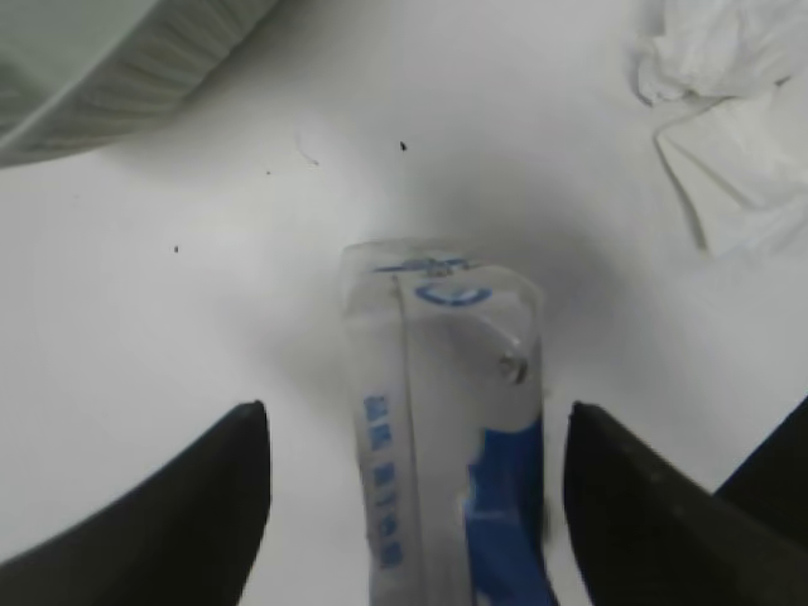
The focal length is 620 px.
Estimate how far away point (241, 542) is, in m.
0.103
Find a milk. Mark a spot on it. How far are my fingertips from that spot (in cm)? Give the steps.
Where the fingertips would meet: at (419, 452), depth ≈ 12.0 cm
Milk: at (442, 417), depth ≈ 10.8 cm
Ahead = object depth - fingertip depth = 10.8 - 12.0 = -1.2 cm
Right of the fingertips ≈ 0.4 cm
Down from the fingertips ≈ -0.9 cm
Distance = √(ahead² + right² + down²) = √((-1.2)² + 0.4² + (-0.9)²) = 1.6 cm
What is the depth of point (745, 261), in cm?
22.5
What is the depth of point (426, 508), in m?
0.110
